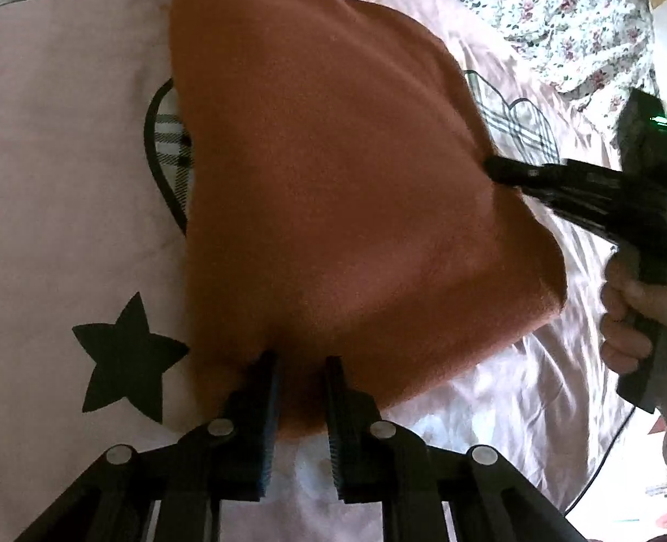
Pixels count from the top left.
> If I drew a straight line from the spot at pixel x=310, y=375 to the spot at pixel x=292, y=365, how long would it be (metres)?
0.008 metres
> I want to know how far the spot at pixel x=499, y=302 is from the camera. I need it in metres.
0.174 metres
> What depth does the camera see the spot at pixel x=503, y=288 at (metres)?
0.178 metres
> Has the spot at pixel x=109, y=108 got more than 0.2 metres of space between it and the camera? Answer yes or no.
no
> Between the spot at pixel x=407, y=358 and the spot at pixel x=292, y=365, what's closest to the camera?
the spot at pixel x=292, y=365
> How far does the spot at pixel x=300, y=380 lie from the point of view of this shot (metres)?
0.121 metres
